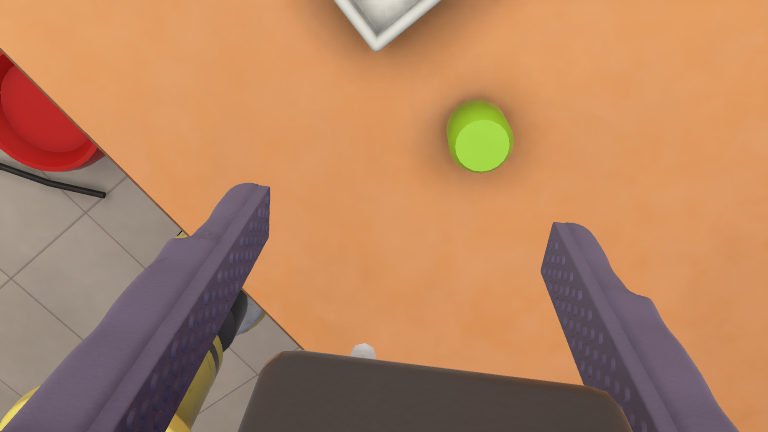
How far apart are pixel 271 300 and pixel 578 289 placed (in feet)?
1.30

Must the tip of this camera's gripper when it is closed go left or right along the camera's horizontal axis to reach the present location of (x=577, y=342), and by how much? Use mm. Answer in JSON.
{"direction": "right", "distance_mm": 37}

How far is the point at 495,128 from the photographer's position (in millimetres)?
379

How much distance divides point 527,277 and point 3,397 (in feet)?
5.66

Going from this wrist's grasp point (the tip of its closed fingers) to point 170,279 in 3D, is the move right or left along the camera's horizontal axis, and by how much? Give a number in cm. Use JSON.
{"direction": "left", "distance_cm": 4.9}

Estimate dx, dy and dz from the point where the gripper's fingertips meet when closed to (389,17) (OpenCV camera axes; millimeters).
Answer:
(-3, -136, 215)

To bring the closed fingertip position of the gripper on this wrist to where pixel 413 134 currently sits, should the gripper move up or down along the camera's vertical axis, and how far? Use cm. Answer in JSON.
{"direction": "up", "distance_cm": 6.5}

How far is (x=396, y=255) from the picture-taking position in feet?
1.57

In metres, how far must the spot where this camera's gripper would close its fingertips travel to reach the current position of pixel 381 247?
0.31

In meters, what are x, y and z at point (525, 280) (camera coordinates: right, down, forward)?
(0.118, 0.054, 0.481)

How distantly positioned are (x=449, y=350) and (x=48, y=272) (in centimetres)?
130.4

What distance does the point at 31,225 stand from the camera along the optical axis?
139.9 centimetres

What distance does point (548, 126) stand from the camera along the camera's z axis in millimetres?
427

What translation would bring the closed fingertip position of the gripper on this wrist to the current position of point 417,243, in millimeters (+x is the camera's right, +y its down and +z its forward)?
(20, 19, 303)

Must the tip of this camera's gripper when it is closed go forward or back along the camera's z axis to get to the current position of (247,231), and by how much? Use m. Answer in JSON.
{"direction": "back", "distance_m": 0.025}

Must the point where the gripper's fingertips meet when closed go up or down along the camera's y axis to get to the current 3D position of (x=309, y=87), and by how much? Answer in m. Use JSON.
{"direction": "up", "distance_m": 0.099}

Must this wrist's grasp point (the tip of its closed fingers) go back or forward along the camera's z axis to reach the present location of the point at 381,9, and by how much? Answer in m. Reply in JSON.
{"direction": "forward", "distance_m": 0.214}

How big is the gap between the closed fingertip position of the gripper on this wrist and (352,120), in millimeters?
276

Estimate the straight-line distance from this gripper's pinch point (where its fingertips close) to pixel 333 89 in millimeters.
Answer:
276

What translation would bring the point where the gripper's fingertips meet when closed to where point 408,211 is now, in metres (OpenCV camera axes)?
(0.013, -0.007, 0.292)
